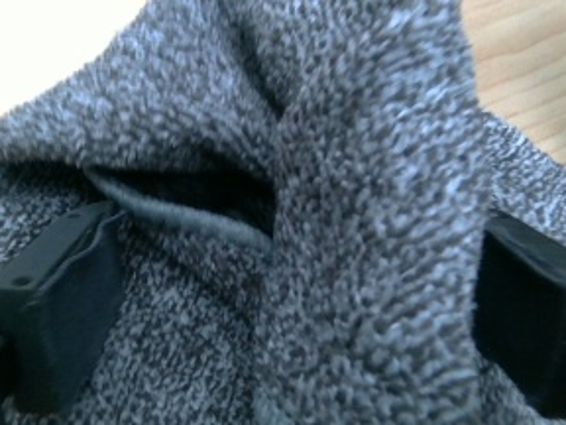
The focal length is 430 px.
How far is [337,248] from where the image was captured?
0.07 m

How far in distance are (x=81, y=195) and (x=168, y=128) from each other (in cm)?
2.7

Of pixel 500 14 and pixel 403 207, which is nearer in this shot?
pixel 403 207

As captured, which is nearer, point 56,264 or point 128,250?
point 56,264

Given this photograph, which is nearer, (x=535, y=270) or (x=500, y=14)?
(x=535, y=270)

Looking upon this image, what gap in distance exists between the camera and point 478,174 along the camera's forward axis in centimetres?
6.5

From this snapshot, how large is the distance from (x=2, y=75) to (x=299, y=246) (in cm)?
11.4

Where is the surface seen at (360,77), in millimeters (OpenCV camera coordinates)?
(12, -21, 67)

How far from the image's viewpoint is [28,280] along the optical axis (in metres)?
0.06

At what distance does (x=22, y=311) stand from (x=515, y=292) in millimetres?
80

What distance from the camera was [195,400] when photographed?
0.09 meters

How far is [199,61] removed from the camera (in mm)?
87

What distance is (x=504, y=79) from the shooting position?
0.19 m

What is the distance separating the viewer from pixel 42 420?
0.07m

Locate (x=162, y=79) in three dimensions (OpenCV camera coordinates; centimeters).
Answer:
(-2.5, -2.7, 8.5)

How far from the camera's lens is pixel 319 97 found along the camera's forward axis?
70 millimetres

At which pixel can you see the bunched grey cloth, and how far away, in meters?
(291, 229), 0.073 meters

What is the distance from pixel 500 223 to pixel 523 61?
0.15 meters
